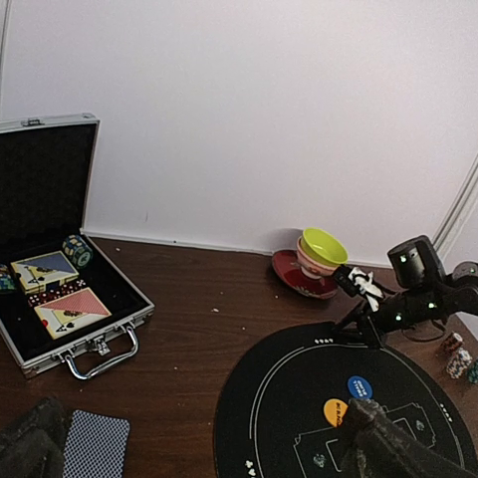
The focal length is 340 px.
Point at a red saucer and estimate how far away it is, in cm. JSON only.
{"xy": [322, 288], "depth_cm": 66.0}
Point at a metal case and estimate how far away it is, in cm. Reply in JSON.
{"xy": [16, 134], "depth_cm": 36.8}
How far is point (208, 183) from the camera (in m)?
0.64
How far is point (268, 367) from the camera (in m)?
0.47
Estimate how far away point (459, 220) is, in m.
0.81
